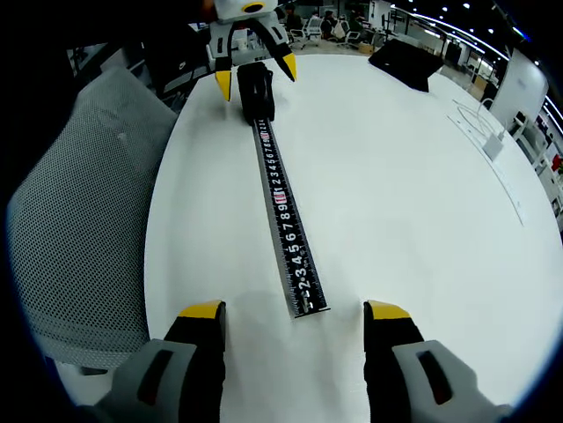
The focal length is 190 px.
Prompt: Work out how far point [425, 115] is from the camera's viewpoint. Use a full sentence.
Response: The camera depth at point [425, 115] is 258 millimeters.

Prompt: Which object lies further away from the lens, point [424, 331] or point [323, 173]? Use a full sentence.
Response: For point [424, 331] versus point [323, 173], the deeper object is point [323, 173].

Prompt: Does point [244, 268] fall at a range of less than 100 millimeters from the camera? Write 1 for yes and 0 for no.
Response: 0

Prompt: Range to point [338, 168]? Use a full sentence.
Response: The range from the camera to point [338, 168] is 195 millimeters.

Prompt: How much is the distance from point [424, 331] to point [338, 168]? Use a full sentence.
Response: The estimated distance from point [338, 168] to point [424, 331] is 188 millimeters.

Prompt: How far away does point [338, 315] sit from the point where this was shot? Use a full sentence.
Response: The depth of point [338, 315] is 127 millimeters.

